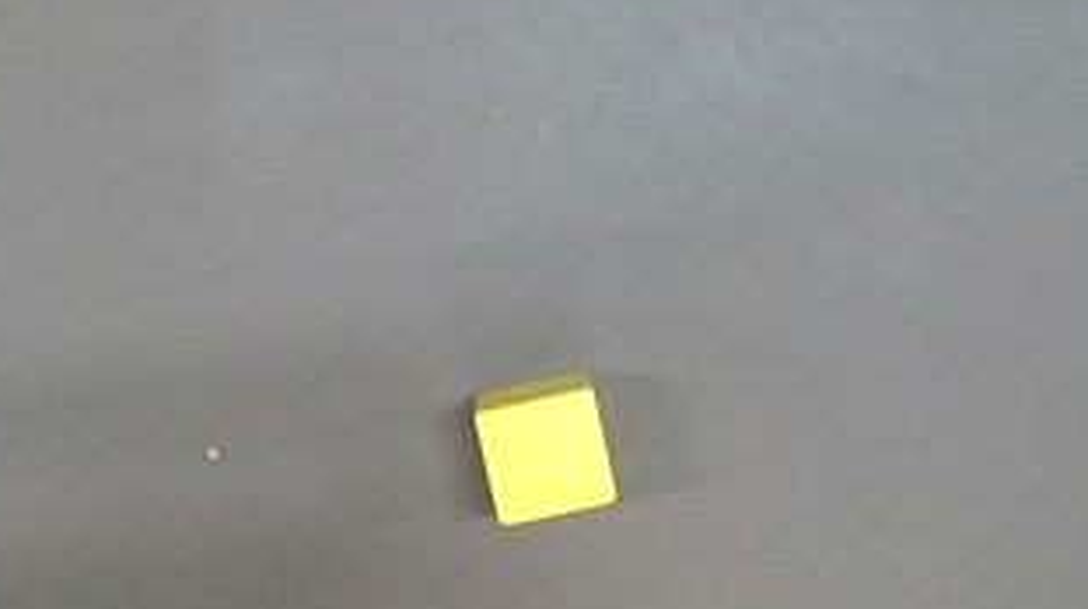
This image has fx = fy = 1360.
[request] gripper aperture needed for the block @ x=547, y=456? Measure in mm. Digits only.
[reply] 53
